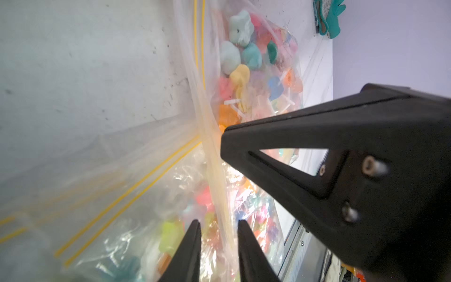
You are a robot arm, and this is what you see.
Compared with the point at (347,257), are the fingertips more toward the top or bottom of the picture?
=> top
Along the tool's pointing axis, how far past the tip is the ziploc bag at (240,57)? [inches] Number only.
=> 3
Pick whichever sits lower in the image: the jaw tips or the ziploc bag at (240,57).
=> the jaw tips
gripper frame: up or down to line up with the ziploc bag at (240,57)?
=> up
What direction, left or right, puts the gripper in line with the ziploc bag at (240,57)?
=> right
